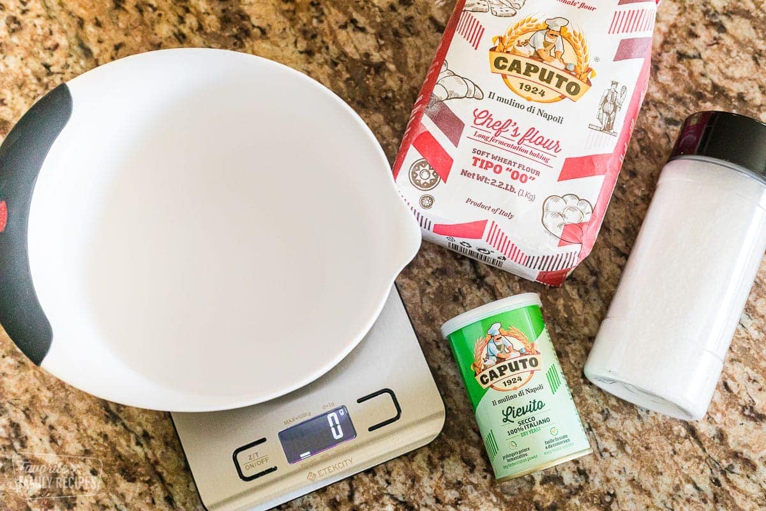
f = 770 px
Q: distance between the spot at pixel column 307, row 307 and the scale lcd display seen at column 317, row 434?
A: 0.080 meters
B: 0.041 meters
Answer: A
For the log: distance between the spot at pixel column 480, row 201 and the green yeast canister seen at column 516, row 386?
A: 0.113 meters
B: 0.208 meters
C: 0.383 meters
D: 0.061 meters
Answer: A
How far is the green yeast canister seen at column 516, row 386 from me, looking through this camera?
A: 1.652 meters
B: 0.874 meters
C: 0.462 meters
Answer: C
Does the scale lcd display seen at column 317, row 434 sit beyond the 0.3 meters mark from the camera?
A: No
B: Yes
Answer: B
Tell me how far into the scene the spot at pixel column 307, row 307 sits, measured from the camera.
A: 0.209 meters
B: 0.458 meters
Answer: B
